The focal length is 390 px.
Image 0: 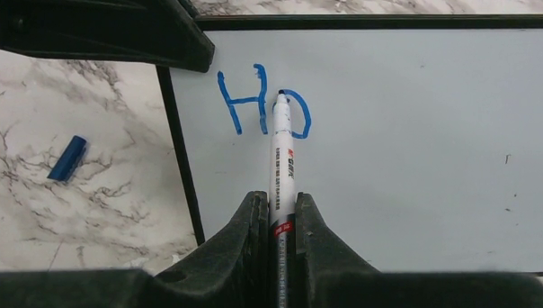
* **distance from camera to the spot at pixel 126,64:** 37.2 centimetres.
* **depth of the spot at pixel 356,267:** 7.3 centimetres.
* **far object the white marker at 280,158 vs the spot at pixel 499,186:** The spot at pixel 499,186.
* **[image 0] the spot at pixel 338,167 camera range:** 22.3 centimetres.
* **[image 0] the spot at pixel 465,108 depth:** 19.8 centimetres.
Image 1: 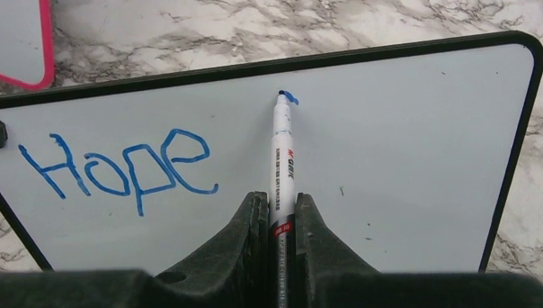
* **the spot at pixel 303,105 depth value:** 19.8 centimetres.
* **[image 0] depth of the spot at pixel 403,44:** 17.5 centimetres.
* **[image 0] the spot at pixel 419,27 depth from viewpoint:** 17.0 centimetres.
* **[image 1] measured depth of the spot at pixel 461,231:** 25.8 centimetres.
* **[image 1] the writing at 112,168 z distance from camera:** 21.3 centimetres.
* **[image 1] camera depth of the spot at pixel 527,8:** 43.5 centimetres.
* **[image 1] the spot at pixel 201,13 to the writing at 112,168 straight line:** 27.9 centimetres.
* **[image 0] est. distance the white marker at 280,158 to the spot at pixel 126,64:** 27.1 centimetres.
